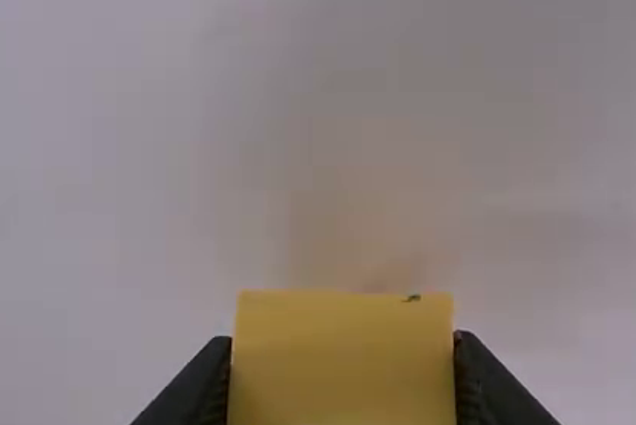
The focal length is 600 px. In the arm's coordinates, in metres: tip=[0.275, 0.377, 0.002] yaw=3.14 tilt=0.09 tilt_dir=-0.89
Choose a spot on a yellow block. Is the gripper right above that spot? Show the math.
Yellow block: pixel (344, 367)
Going straight down, the gripper lands at: (343, 368)
Offset right in the image ≈ 0.001 m
Offset up in the image ≈ 0.007 m
Image right, in the arm's axes = (cos(yaw), sin(yaw)) = (cos(3.14), sin(3.14)) = (-1.000, 0.002)
Image up, in the arm's axes = (-sin(yaw), cos(yaw)) = (-0.002, -1.000)
Move = offset right · image right + offset up · image up = 0.001 · (-1.000, 0.002) + 0.007 · (-0.002, -1.000) = (-0.001, -0.007) m
Goal = tip + move = (0.275, 0.377) + (-0.001, -0.007) = (0.274, 0.370) m
Length of the move = √((-0.001)² + (-0.007)²) = 0.007 m
Lined up (within 0.02 m)? 0.007 < 0.02, so yes
